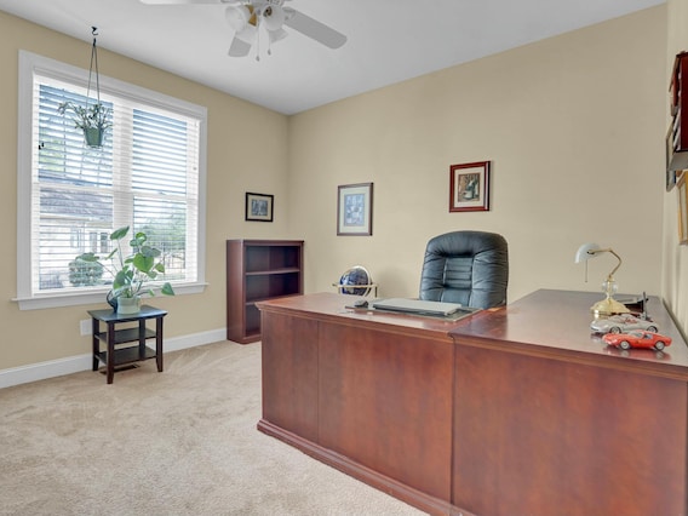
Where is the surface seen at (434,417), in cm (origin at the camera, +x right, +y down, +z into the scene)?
(36, 64, 158)

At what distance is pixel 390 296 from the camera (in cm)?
418

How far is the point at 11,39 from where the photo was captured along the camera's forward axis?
296cm

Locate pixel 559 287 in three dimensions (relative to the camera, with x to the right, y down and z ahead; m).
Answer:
(1.72, 0.24, 3.15)

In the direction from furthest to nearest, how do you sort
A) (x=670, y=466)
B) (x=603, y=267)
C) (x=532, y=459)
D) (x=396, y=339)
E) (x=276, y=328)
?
(x=603, y=267), (x=276, y=328), (x=396, y=339), (x=532, y=459), (x=670, y=466)

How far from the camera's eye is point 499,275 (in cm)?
252

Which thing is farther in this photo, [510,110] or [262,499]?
[510,110]

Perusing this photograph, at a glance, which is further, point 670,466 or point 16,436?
point 16,436

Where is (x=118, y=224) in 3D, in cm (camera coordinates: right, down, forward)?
(-208, -31, 365)

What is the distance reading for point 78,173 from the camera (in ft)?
11.1

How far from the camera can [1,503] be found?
168 cm

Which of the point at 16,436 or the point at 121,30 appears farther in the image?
the point at 121,30

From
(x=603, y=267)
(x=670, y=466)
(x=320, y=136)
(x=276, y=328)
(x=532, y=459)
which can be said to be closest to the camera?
(x=670, y=466)

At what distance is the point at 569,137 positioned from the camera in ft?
10.1

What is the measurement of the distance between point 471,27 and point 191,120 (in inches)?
112

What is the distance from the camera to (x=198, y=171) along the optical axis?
422cm

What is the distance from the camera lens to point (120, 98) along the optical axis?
141 inches

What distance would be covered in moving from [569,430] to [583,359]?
242mm

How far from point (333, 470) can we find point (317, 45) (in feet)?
10.3

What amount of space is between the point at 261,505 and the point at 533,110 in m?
3.36

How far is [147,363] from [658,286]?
164 inches

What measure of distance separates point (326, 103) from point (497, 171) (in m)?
2.30

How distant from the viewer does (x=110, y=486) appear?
5.94ft
